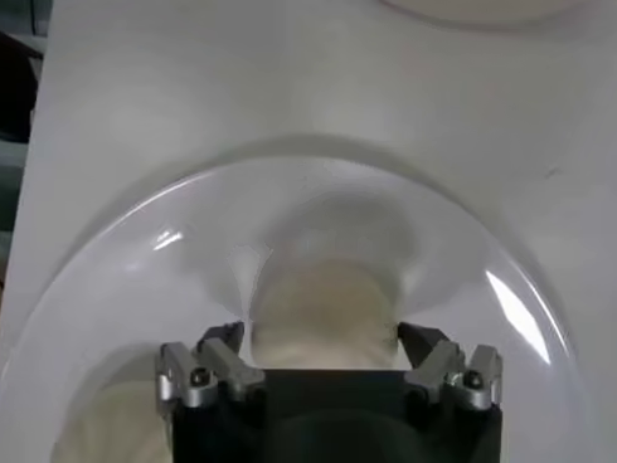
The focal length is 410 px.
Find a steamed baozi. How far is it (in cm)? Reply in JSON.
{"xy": [321, 315], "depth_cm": 22.6}
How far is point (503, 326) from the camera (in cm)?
23.9
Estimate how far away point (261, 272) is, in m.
0.243
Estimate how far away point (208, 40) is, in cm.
27.0
